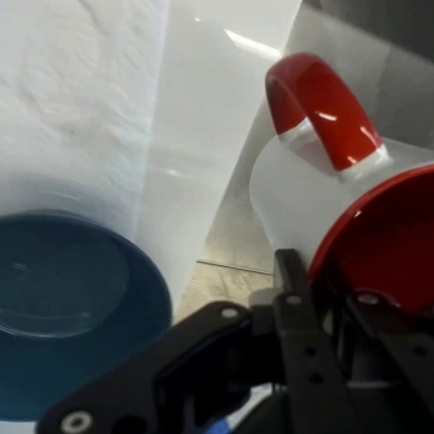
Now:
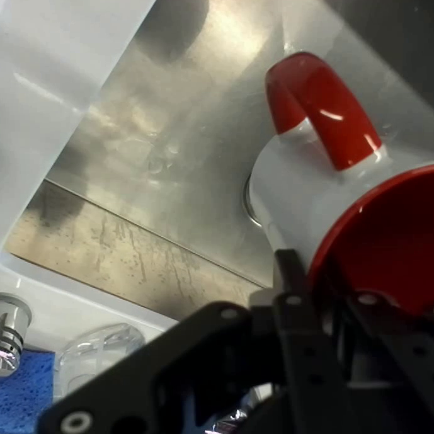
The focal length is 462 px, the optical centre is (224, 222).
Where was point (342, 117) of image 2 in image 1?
moved
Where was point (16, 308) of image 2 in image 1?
hidden
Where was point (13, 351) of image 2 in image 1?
hidden
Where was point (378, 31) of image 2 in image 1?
[422, 40]
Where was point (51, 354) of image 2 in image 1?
hidden
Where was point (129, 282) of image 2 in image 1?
hidden
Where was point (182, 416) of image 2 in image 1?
on the gripper
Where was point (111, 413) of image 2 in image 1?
on the gripper
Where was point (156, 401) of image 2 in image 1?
on the gripper
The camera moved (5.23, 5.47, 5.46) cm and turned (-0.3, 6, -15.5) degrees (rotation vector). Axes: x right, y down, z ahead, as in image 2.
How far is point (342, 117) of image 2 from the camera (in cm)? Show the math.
Match in image 1: it moved, so can't triangulate
Depth by eye ≈ 14.9 cm
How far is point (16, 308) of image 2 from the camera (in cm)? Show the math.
Match in image 1: hidden, so can't triangulate
Depth by eye ≈ 38.4 cm
